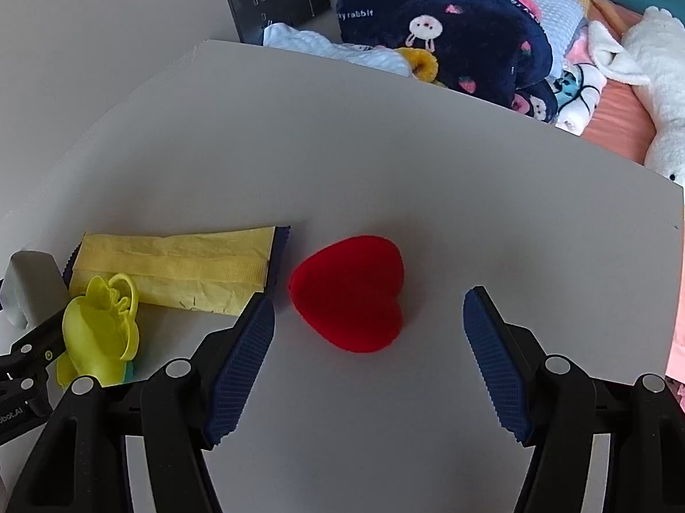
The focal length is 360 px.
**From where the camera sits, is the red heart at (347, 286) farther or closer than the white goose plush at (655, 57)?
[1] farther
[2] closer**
[2]

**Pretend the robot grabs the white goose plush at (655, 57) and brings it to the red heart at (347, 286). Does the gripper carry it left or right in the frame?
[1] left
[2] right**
[1]

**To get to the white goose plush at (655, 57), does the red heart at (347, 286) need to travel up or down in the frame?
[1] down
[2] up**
[2]

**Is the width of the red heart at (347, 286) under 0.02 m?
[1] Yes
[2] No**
[2]

